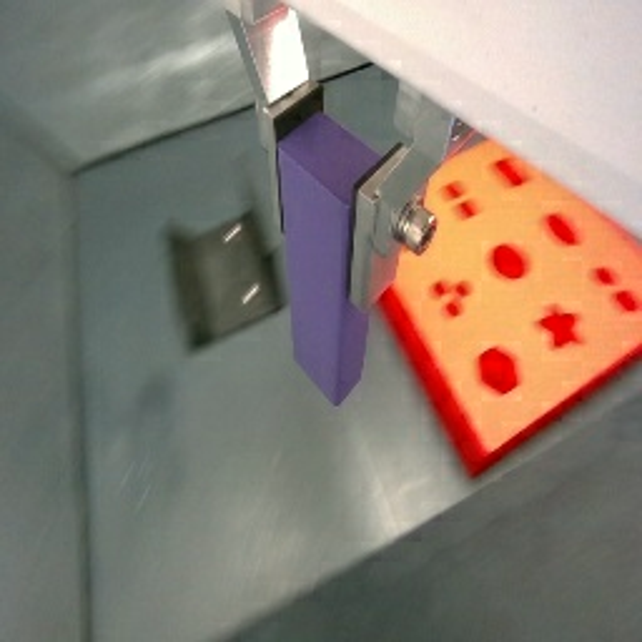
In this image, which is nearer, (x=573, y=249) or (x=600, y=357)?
(x=600, y=357)

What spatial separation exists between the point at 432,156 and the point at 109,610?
362 millimetres

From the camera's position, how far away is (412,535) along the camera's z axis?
318 mm

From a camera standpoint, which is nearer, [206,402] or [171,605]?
[171,605]

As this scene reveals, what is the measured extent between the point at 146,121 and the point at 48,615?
471 millimetres

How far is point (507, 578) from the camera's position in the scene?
25.2 centimetres

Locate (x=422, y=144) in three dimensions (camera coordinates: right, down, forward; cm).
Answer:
(2.7, -3.3, 9.8)

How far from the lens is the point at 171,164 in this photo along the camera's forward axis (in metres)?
0.553

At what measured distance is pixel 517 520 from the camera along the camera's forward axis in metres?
0.290

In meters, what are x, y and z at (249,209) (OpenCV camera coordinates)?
(-0.082, -0.107, 0.502)

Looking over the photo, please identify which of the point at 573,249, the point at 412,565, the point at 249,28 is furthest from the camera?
the point at 573,249

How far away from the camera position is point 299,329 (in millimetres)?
179

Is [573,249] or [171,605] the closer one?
[171,605]

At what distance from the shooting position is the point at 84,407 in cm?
39.8

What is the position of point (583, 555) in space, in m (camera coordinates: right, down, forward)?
(0.172, 0.112, 0.247)

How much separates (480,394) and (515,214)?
171 millimetres

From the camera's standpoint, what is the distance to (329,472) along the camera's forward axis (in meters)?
0.356

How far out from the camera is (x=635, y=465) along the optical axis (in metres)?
0.296

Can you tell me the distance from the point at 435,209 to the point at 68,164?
50.3 cm

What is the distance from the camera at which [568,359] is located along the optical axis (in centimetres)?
33.3

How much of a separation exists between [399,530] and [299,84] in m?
0.288

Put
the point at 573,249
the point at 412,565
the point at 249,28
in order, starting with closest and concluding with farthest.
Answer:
the point at 249,28
the point at 412,565
the point at 573,249

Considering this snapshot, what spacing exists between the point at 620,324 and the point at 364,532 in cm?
26.6
